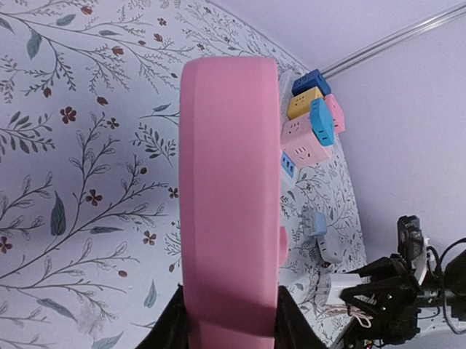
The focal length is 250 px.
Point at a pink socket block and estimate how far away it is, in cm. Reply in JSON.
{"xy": [301, 145], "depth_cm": 34.9}
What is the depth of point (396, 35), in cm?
59.7
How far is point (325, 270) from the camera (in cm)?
42.2
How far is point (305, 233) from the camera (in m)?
0.398
